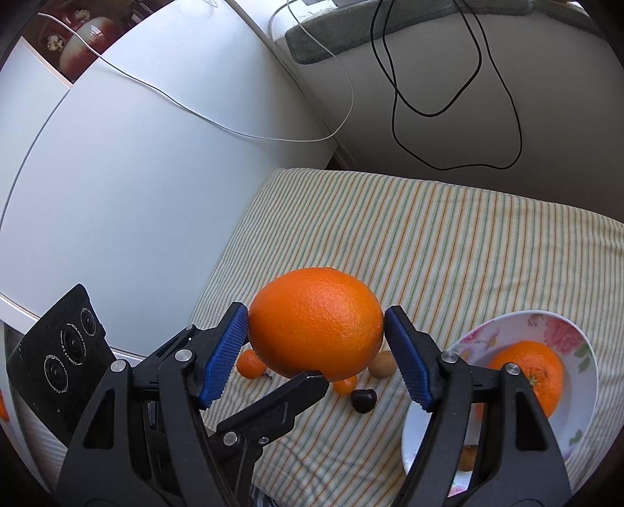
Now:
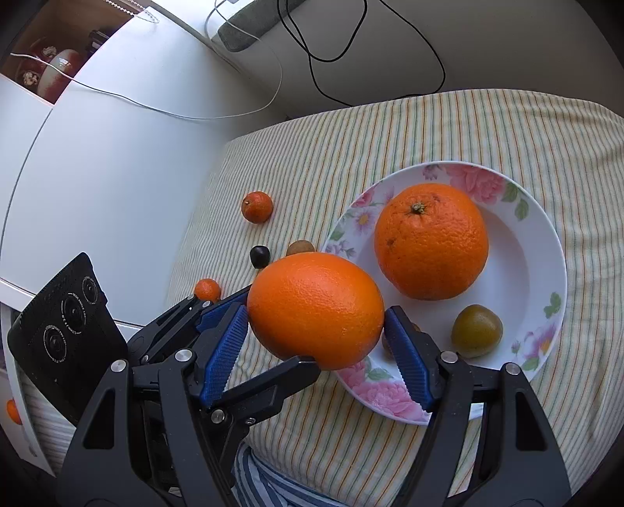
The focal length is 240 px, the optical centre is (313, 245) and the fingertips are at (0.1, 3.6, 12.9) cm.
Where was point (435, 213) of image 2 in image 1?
[541, 390]
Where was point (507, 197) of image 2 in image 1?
[578, 353]
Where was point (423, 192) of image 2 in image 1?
[537, 366]
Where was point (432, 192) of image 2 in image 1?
[543, 365]
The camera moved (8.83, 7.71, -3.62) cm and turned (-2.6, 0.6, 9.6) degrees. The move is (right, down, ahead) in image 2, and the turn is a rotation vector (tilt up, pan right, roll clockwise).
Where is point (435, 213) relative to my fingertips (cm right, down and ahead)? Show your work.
Match in image 1: (541, 390)
Lens distortion: too large to triangulate
Depth: about 11.4 cm
Right of the camera: about 6.4 cm
Down from the camera: about -1.7 cm
Offset = (right, down, depth) - fingertips = (6.4, -1.7, 11.4) - (0.1, 3.6, 12.9) = (6.3, -5.3, -1.5) cm
Is that point where the fingertips would close? no
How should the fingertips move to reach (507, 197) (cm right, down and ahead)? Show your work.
Match in image 1: (578, 353)
Lens distortion: too large to triangulate
Depth: about 11.8 cm
Right of the camera: about 13.0 cm
Down from the camera: about -3.2 cm
Offset = (right, down, depth) - fingertips = (13.0, -3.2, 11.8) - (0.1, 3.6, 12.9) = (12.9, -6.8, -1.1) cm
Is that point where the fingertips would close? no
